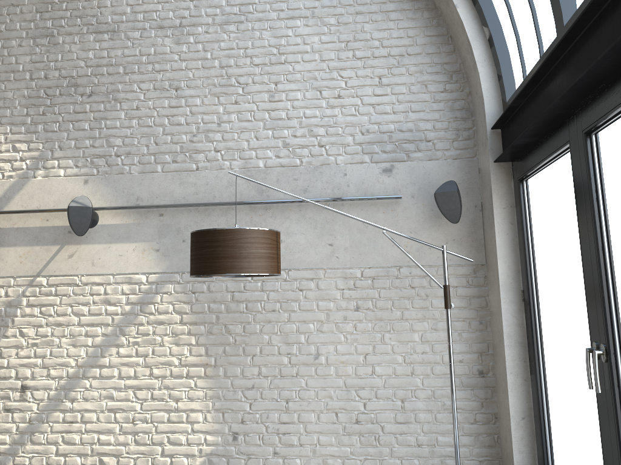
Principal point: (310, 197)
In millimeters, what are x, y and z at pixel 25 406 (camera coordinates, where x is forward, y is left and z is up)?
(4036, 2141, -1573)

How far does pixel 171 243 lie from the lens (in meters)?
4.13

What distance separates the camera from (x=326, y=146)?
4.14m

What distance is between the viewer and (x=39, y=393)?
405 centimetres

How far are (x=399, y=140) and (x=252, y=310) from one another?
1692 millimetres

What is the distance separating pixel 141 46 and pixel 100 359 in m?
2.52

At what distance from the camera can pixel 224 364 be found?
3.94 m

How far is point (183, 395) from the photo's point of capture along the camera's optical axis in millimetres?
3931

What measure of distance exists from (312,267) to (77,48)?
270 centimetres

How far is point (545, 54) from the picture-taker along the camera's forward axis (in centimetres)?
283

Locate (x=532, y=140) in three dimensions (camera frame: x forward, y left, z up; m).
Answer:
(3.09, -1.28, 0.33)

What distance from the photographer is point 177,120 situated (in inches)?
169

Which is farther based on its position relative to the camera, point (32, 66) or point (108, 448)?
point (32, 66)

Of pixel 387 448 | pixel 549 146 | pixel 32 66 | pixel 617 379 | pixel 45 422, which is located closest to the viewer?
pixel 617 379

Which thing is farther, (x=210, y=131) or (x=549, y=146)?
(x=210, y=131)

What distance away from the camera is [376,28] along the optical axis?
426 cm

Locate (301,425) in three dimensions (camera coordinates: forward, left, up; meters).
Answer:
(3.82, 0.07, -1.63)

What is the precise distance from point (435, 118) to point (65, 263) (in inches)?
121

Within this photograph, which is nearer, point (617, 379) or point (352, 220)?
point (617, 379)

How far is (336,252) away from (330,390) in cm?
98

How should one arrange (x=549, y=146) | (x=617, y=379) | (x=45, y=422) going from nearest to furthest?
(x=617, y=379), (x=549, y=146), (x=45, y=422)

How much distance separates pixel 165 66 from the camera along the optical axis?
4.38 metres

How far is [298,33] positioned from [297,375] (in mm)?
2641
